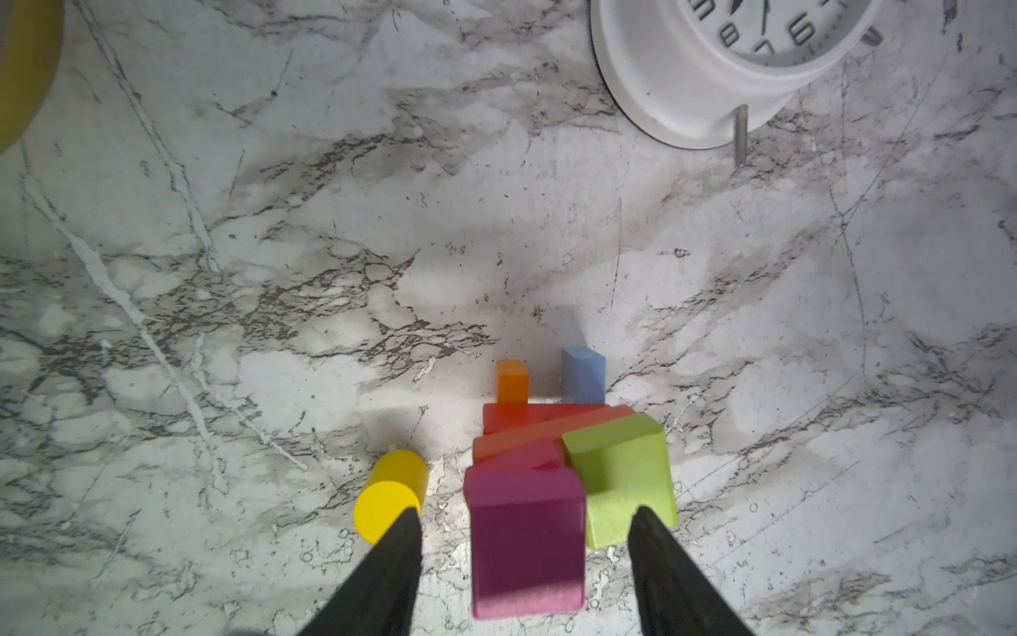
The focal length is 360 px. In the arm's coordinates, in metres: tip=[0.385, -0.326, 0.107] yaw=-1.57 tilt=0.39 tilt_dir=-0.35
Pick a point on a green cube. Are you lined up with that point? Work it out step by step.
Green cube: pixel (619, 460)
Where the gripper would land: (520, 532)
Offset right in the picture ≈ 0.032 m
Offset up in the picture ≈ 0.012 m
Picture right, in the arm's axes = (cos(yaw), sin(yaw)) = (cos(-1.57), sin(-1.57)) = (0.001, -1.000)
Picture up, in the arm's axes = (-sin(yaw), cos(yaw)) = (1.000, 0.001)
Move = offset right · picture right + offset up · picture up = 0.032 · (0.001, -1.000) + 0.012 · (1.000, 0.001) = (0.012, -0.032) m
New position = tip + move = (0.385, -0.326) + (0.012, -0.032) = (0.397, -0.358) m
Length of the move = √(0.012² + (-0.032)²) = 0.034 m
Lined up (within 0.02 m)? 0.034 ≥ 0.02, so no
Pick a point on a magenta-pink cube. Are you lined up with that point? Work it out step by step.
Magenta-pink cube: pixel (527, 506)
Where the gripper would land: (520, 532)
Offset right in the picture ≈ 0.001 m
Offset up in the picture ≈ 0.009 m
Picture right, in the arm's axes = (cos(yaw), sin(yaw)) = (cos(-1.57), sin(-1.57)) = (0.001, -1.000)
Picture up, in the arm's axes = (-sin(yaw), cos(yaw)) = (1.000, 0.001)
Move = offset right · picture right + offset up · picture up = 0.001 · (0.001, -1.000) + 0.009 · (1.000, 0.001) = (0.009, -0.001) m
New position = tip + move = (0.385, -0.326) + (0.009, -0.001) = (0.394, -0.327) m
Length of the move = √(0.009² + (-0.001)²) = 0.009 m
Lined up (within 0.02 m)? 0.009 < 0.02, so yes
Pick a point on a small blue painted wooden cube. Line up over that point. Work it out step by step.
Small blue painted wooden cube: pixel (584, 365)
Where the gripper would land: (520, 532)
Offset right in the picture ≈ 0.041 m
Offset up in the picture ≈ 0.026 m
Picture right, in the arm's axes = (cos(yaw), sin(yaw)) = (cos(-1.57), sin(-1.57)) = (0.001, -1.000)
Picture up, in the arm's axes = (-sin(yaw), cos(yaw)) = (1.000, 0.001)
Move = offset right · picture right + offset up · picture up = 0.041 · (0.001, -1.000) + 0.026 · (1.000, 0.001) = (0.026, -0.041) m
New position = tip + move = (0.385, -0.326) + (0.026, -0.041) = (0.411, -0.367) m
Length of the move = √(0.026² + (-0.041)²) = 0.049 m
Lined up before the move (within 0.02 m)? 0.049 ≥ 0.02, so no
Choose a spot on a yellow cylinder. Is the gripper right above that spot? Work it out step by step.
Yellow cylinder: pixel (397, 482)
Where the gripper would land: (520, 532)
Offset right in the picture ≈ -0.045 m
Offset up in the picture ≈ -0.022 m, after correcting for the viewing angle (in raw pixels, the point is above the landing spot)
Picture right, in the arm's axes = (cos(yaw), sin(yaw)) = (cos(-1.57), sin(-1.57)) = (0.001, -1.000)
Picture up, in the arm's axes = (-sin(yaw), cos(yaw)) = (1.000, 0.001)
Move = offset right · picture right + offset up · picture up = -0.045 · (0.001, -1.000) + (-0.022) · (1.000, 0.001) = (-0.022, 0.045) m
New position = tip + move = (0.385, -0.326) + (-0.022, 0.045) = (0.363, -0.281) m
Length of the move = √((-0.022)² + 0.045²) = 0.050 m
Lined up (within 0.02 m)? 0.050 ≥ 0.02, so no
